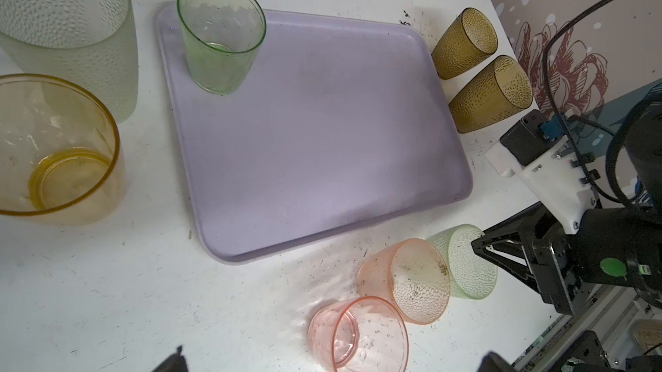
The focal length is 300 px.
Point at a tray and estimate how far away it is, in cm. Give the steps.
Pixel: (329, 149)
Endpoints: (295, 13), (340, 232)
Size in pixels = sqrt((340 - 295)^2 + (232 - 13)^2) = 224 px
Actual size ≈ 27.0 cm
Depth = focal length * actual size / size in pixels = 300 * 27.0 / 224 = 36.2 cm
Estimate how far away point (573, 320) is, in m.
0.485
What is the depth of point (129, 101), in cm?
25.6
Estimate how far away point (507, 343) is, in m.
0.412
